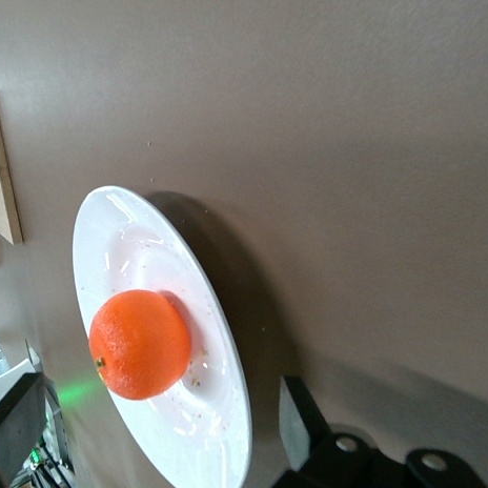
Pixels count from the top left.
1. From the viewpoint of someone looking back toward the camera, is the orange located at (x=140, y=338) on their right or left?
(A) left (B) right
(B)
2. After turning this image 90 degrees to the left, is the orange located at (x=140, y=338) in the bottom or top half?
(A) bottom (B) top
(A)
